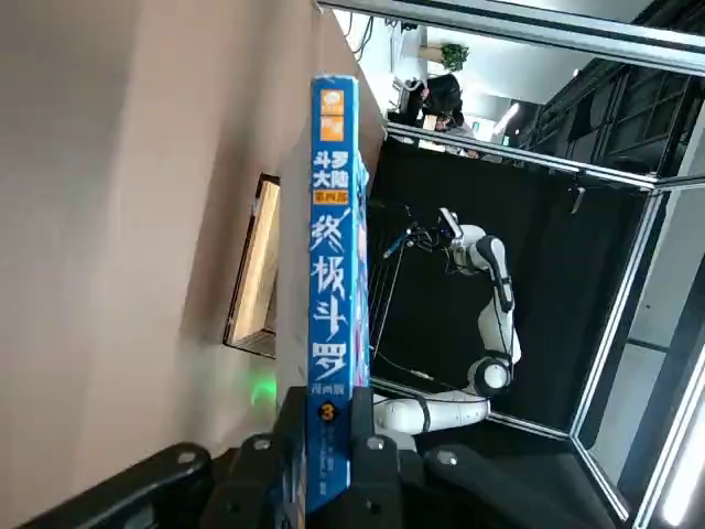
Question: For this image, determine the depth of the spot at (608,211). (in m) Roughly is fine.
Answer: Estimated at 1.80 m.

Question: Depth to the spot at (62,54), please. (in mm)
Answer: Estimated at 308 mm.

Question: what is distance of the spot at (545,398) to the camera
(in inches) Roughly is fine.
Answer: 77 in from the camera.

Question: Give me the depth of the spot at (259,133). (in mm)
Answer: 663 mm or so.

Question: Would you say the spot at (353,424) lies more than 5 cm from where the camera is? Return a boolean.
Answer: True

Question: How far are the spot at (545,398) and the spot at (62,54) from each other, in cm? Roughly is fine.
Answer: The distance is about 211 cm.

